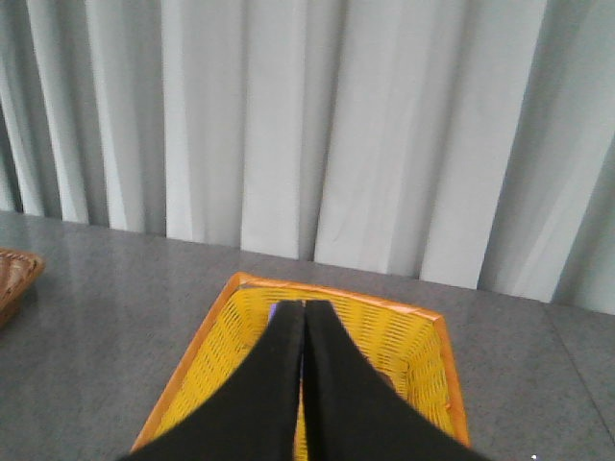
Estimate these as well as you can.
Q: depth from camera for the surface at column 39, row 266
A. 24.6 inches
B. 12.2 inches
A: A
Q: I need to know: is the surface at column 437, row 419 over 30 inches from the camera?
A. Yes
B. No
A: B
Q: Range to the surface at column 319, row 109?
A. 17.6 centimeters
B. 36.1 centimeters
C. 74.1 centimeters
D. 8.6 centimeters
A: C
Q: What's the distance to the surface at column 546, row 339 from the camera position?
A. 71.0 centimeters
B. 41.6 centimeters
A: A
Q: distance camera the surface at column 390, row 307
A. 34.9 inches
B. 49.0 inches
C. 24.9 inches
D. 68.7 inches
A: C
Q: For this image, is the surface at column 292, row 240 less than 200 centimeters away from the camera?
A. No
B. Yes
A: B
